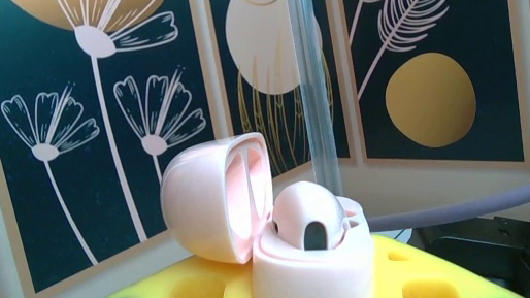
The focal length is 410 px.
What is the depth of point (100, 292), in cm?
54.9
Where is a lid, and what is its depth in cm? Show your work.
Pixel: (216, 194)
Edges: (209, 143), (227, 262)
Span in the image = √((227 - 209)² + (262 - 143)²) = 120 px
Real span ≈ 2.1 cm
Depth = focal length × real span / span in the image = 410 × 2.1 / 120 = 7.2 cm
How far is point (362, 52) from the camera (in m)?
0.84
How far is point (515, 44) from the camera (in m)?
0.66
